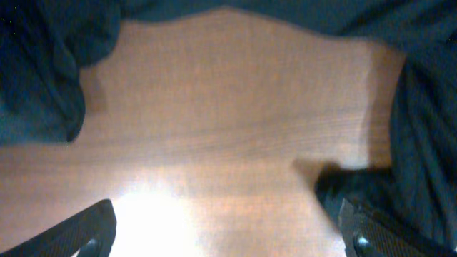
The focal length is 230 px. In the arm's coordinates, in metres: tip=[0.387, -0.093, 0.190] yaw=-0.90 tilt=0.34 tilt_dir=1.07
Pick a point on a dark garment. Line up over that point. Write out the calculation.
Dark garment: pixel (59, 34)
Going straight down, the gripper lands at: (250, 133)
Offset right in the picture ≈ -0.239 m
Offset up in the picture ≈ 0.121 m
Picture right, in the arm's axes = (cos(yaw), sin(yaw)) = (cos(-0.90), sin(-0.90)) = (0.622, -0.783)
Picture up, in the arm's axes = (-sin(yaw), cos(yaw)) = (0.783, 0.622)
Move = offset right × picture right + offset up × picture up = -0.239 × (0.622, -0.783) + 0.121 × (0.783, 0.622) = (-0.054, 0.262) m
Target = tip + move = (0.387, -0.093) + (-0.054, 0.262) = (0.333, 0.169) m
Distance to move = √((-0.054)² + 0.262²) = 0.268 m
Lined up to begin with (within 0.02 m)? 0.268 ≥ 0.02, so no
